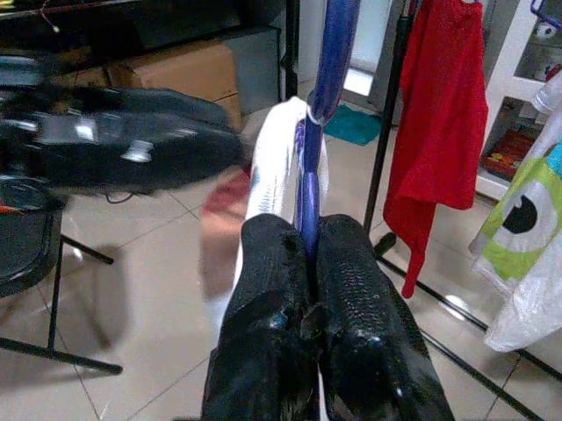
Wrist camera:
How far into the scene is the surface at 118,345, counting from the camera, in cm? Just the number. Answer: 93.8
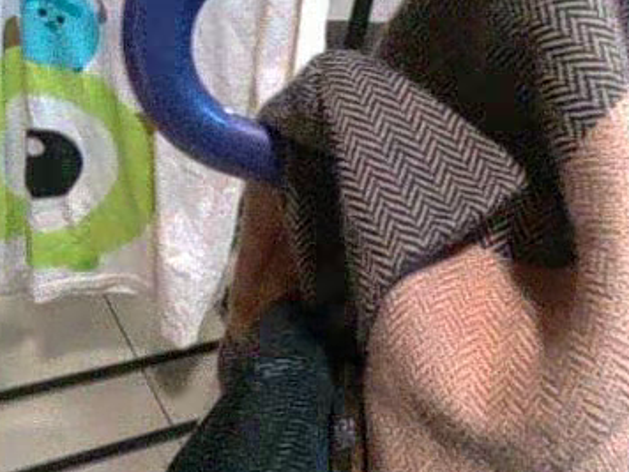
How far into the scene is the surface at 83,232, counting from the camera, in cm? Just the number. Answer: 79.2
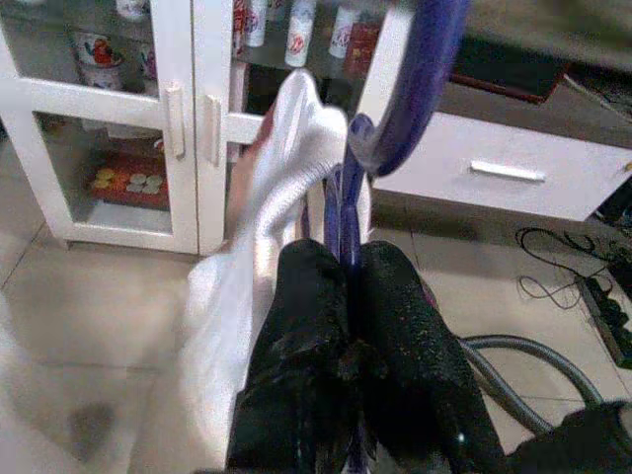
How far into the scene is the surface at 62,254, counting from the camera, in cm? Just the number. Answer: 98.4
